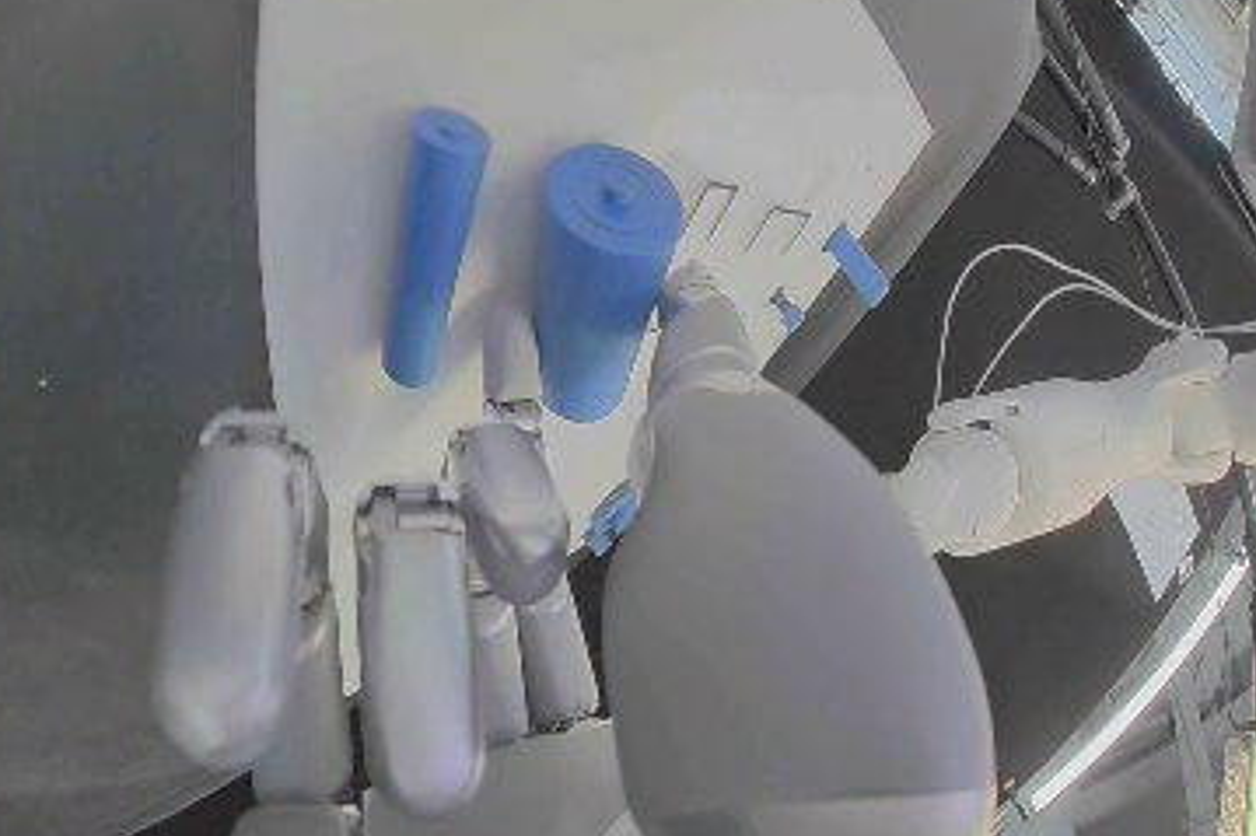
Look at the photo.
distance camera the cylinder at (449, 152)
I need it in mm.
70
What's the overall length of the cylinder at (449, 152), in mm?
50
